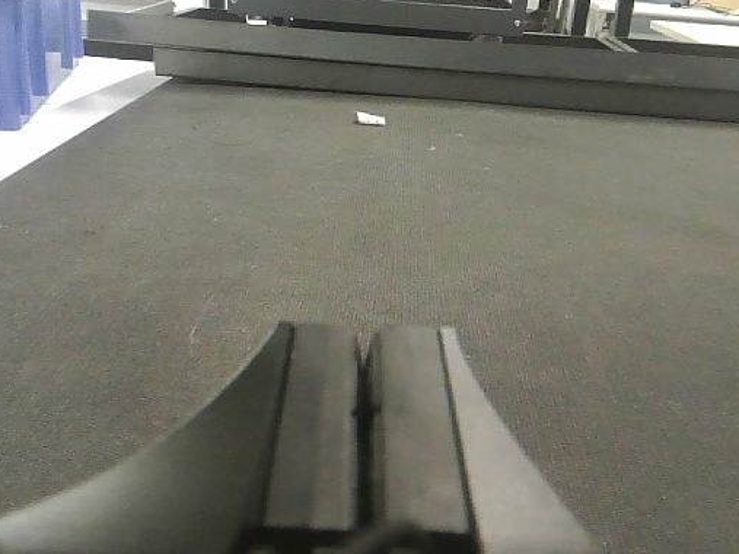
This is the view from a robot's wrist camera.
> closer one? pixel (385, 375) / the small white scrap at pixel (369, 118)
pixel (385, 375)
> What is the distance between the camera and pixel (736, 423), in cm?
36.6 cm
> How far off is pixel (509, 228) from whoever took this picture, in cm?
57.2 cm
> Pixel (181, 354) — depth, in cm?
38.0 cm
> Please verify whether the lens is less than 40 cm from pixel (500, 107).
no
